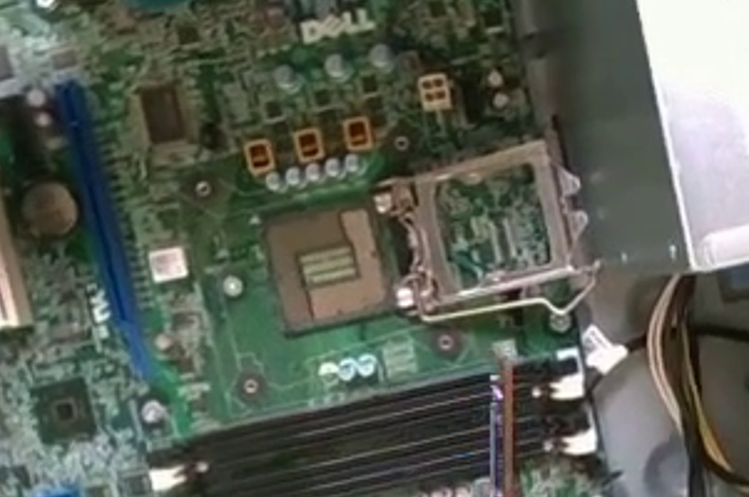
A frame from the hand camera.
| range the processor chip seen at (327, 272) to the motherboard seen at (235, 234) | 3.7cm. |
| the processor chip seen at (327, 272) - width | 4.1cm. |
